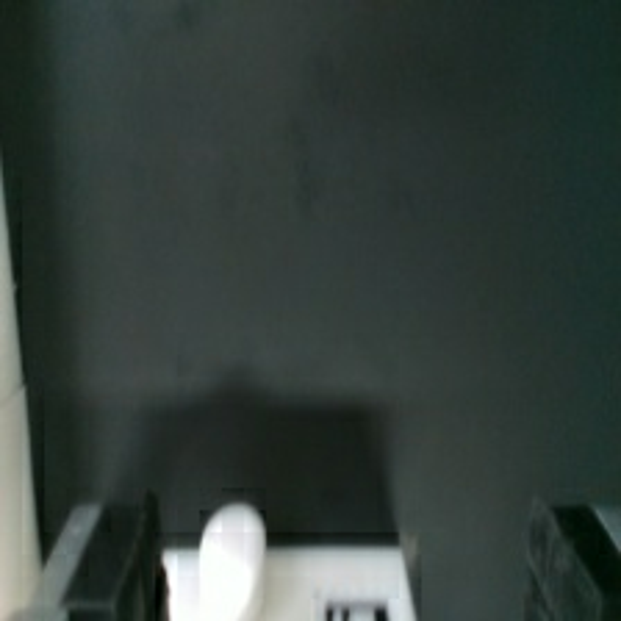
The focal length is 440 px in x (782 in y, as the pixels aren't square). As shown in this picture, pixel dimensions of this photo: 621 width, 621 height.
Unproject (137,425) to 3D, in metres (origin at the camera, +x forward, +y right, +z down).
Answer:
(0.150, -0.061, 0.023)

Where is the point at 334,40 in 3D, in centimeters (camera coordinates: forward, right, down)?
(13.2, 0.6, -4.5)

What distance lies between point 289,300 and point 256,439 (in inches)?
1.20

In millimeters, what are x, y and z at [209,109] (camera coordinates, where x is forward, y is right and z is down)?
(135, -32, -34)

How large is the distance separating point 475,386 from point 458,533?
0.032 m

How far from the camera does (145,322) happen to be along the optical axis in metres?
0.144

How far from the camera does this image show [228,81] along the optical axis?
0.133 m

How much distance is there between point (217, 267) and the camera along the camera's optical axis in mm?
142

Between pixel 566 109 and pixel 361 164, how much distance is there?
0.212 feet

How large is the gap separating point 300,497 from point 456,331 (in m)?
0.063

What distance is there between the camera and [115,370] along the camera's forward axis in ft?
0.481

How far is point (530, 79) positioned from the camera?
0.445ft

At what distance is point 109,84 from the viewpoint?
13.2 cm

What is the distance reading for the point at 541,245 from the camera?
0.144 m

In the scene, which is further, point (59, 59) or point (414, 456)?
point (414, 456)

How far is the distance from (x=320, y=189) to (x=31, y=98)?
0.089 meters

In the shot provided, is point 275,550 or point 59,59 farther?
point 275,550

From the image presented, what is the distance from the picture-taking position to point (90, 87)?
132mm

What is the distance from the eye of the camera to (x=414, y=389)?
0.151 metres
